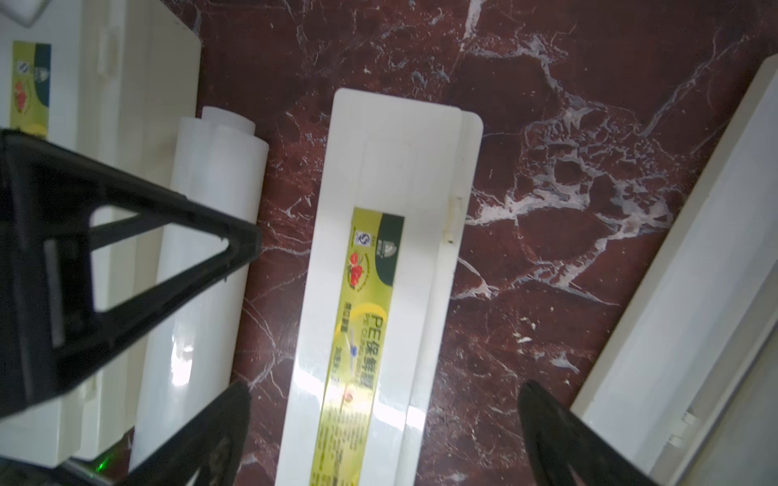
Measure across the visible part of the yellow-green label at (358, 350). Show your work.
Physical size ≈ 3.0 cm
Endpoints: (331, 346), (381, 354)
Apparent size = √((381 − 331)² + (354 − 346)²) = 51 px
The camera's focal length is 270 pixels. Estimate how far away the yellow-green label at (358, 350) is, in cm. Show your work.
Distance from the camera = focal length × physical size ÷ apparent size = 270 × 3.0 ÷ 51 = 15.9 cm
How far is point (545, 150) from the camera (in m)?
0.241
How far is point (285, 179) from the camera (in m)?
0.264
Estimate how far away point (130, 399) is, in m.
0.227
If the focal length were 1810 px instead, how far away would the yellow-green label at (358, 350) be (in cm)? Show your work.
Distance from the camera = focal length × physical size ÷ apparent size = 1810 × 3.0 ÷ 51 = 106.5 cm
